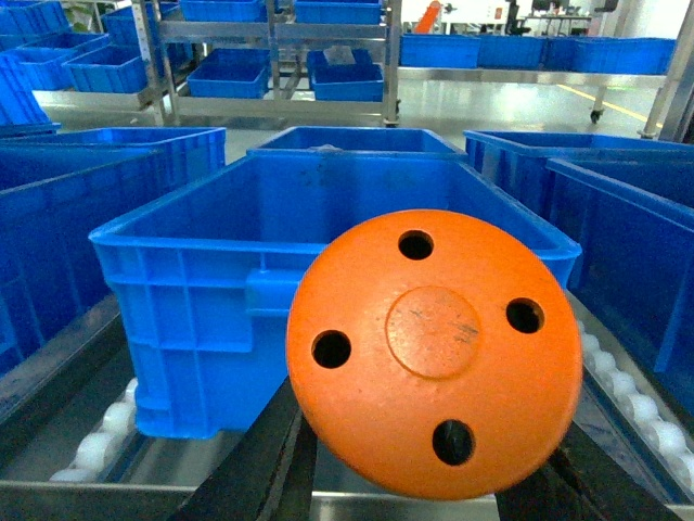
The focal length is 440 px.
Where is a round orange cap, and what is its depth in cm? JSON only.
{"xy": [434, 354], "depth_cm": 6.3}
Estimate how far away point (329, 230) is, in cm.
68.7
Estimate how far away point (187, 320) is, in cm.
29.0
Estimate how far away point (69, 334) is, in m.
0.43
